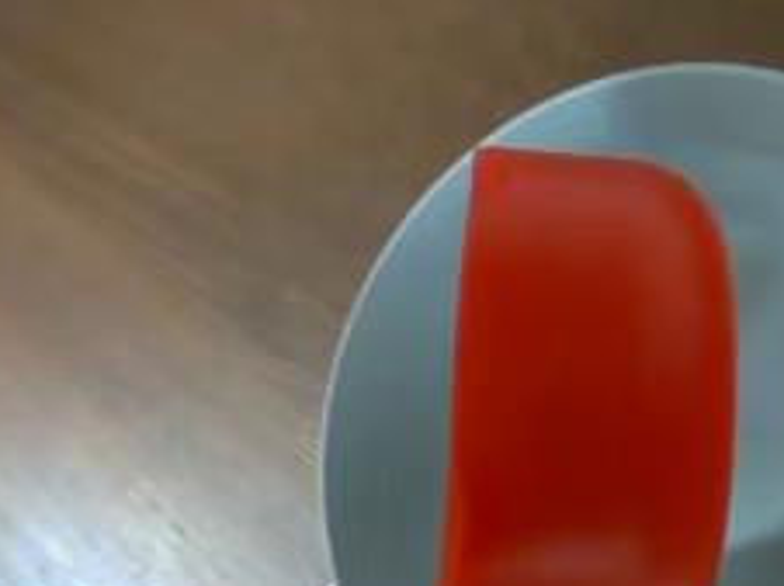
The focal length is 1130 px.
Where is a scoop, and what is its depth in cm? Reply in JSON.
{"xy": [594, 345], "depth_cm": 10.1}
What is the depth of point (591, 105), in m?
0.19
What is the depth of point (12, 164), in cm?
43.7
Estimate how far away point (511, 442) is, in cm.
9.7
